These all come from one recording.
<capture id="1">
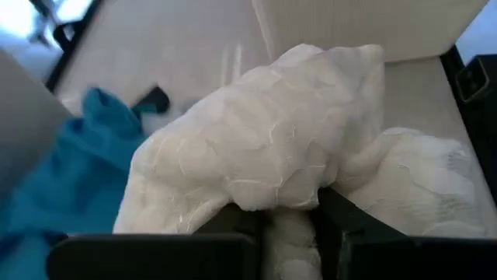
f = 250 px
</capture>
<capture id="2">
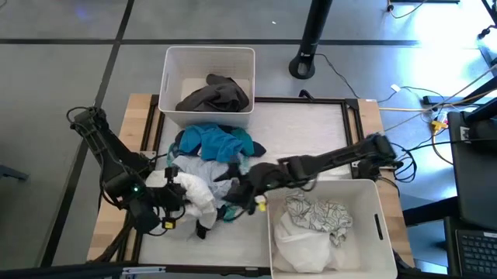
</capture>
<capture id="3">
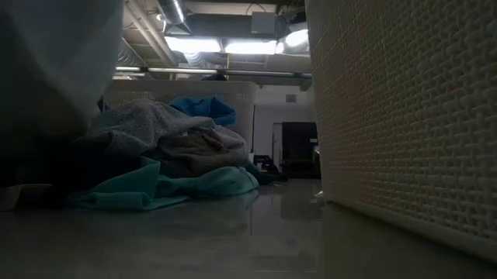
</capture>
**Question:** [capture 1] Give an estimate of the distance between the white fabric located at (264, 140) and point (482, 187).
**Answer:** 33.6 cm.

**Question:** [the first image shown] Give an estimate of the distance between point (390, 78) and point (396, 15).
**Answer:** 9.7 cm.

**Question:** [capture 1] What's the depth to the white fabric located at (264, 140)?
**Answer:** 7.2 cm.

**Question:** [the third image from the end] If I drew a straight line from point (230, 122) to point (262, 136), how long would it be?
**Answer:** 1.2 cm.

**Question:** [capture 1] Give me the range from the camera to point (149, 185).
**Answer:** 8.3 cm.

